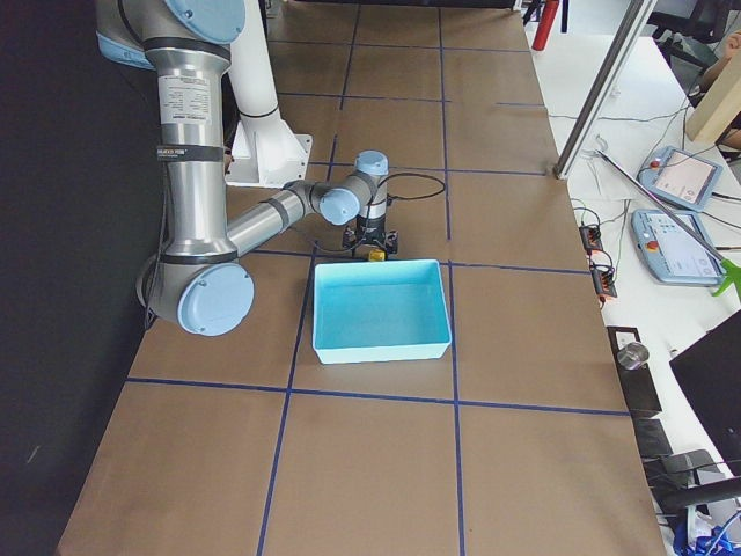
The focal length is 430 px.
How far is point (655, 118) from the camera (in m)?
1.81
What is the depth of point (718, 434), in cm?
89.9
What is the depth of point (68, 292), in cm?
94.4
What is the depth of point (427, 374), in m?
1.05
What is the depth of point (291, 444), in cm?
95.4
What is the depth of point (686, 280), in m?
1.30
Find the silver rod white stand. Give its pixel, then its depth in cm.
(730, 272), 125.1 cm
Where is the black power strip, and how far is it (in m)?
(602, 277), 1.287 m
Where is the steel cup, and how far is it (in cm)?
(632, 356), 108.6 cm
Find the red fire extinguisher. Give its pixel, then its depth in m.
(540, 41), 2.094 m
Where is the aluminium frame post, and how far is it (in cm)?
(636, 17), 101.5 cm
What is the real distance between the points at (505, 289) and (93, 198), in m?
1.06
